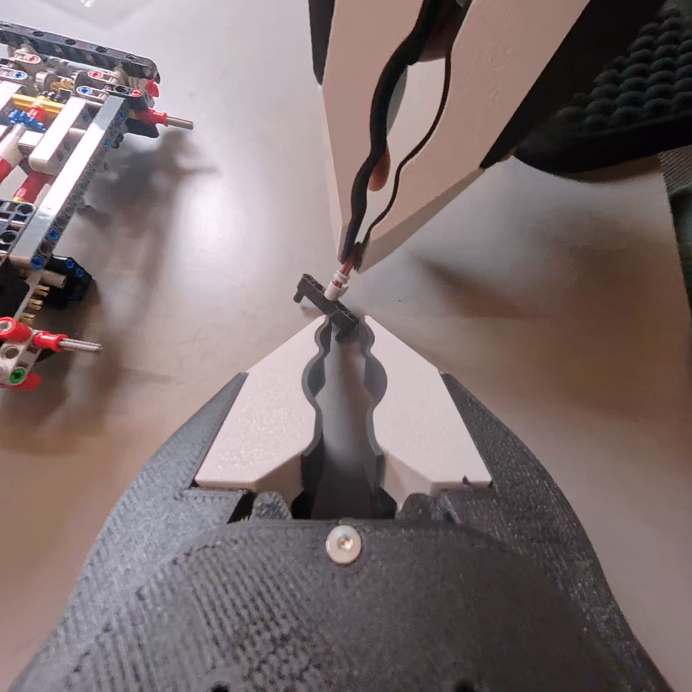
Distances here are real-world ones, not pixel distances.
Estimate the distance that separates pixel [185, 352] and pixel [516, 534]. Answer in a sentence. The direct distance between pixel [185, 352] and pixel [516, 534] works out to 16.1 centimetres.
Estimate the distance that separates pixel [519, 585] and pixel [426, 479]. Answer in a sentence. The direct distance between pixel [519, 585] and pixel [426, 479] works out to 2.3 centimetres.
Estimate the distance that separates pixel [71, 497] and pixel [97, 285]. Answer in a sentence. The direct distance between pixel [71, 497] and pixel [97, 285] works out to 11.4 centimetres.
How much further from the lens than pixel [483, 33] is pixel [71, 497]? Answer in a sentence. With pixel [483, 33] set to zero depth, pixel [71, 497] sits at 5.9 centimetres.
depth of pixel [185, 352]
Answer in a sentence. Measured from the camera, pixel [185, 352] is 15.8 centimetres away.
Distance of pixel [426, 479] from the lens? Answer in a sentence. From where the picture was taken, pixel [426, 479] is about 6.4 centimetres away.
